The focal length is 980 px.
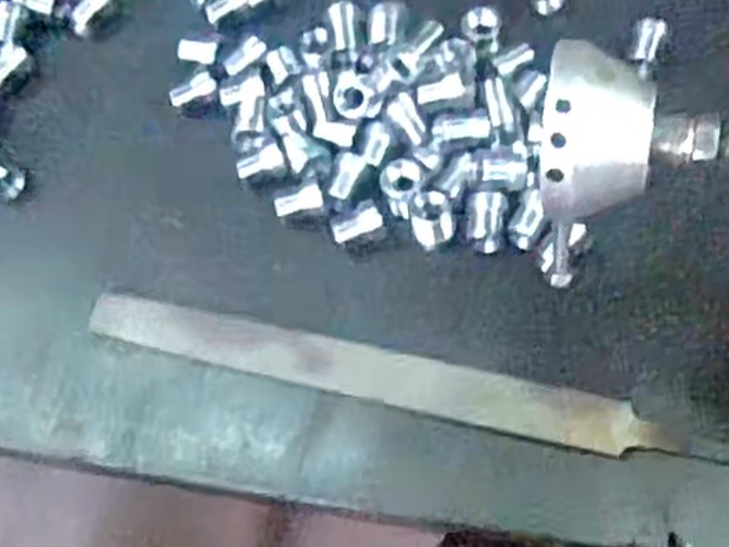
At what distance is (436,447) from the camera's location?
1.391 ft

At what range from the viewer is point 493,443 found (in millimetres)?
416

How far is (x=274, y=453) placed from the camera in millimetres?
439

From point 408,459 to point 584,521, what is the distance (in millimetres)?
81

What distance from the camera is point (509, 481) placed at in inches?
16.26

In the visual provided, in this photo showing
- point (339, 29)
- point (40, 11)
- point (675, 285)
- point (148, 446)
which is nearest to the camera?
point (675, 285)

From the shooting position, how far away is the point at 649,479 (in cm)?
39.2

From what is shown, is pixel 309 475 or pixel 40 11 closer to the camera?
pixel 309 475

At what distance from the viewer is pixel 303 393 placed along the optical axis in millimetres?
442

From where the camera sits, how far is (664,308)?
16.15 inches

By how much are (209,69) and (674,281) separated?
0.868 ft

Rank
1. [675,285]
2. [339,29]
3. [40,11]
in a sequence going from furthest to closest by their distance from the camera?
[40,11]
[339,29]
[675,285]

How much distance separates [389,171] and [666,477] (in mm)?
192

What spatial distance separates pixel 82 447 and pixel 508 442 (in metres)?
0.191

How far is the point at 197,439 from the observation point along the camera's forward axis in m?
0.446

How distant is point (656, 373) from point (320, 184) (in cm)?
18.3

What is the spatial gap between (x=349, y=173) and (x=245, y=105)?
0.070m

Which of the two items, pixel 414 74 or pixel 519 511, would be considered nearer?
pixel 519 511

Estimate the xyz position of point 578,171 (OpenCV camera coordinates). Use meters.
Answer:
(0.061, -0.029, 0.273)

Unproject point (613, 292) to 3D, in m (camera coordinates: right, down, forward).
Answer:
(0.110, 0.009, 0.422)

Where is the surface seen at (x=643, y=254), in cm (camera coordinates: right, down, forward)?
(12.3, -0.9, 41.8)

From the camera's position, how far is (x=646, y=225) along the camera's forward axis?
0.419 meters

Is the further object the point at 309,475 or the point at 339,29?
the point at 339,29
